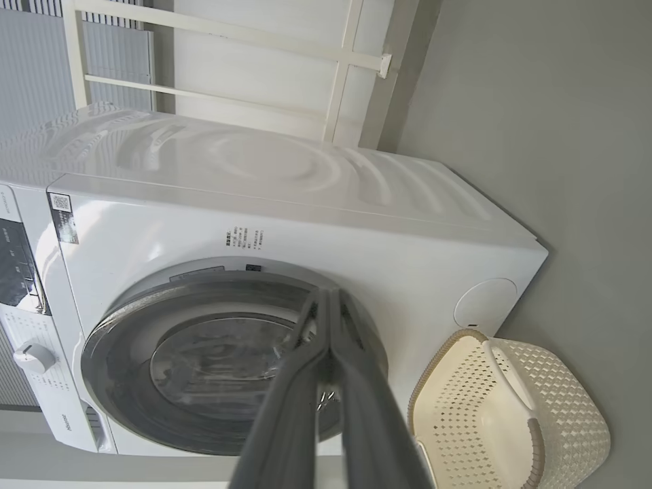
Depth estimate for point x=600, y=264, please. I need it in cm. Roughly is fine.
I'd estimate 43 centimetres.
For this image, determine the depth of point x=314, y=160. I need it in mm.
It's about 595 millimetres away.
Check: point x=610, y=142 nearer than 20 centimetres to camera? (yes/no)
No
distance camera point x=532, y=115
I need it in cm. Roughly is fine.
Approximately 56 centimetres.
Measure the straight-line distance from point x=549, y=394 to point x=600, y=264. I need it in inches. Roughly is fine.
Straight line: 7 inches.
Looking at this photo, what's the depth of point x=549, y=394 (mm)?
Around 387 millimetres.
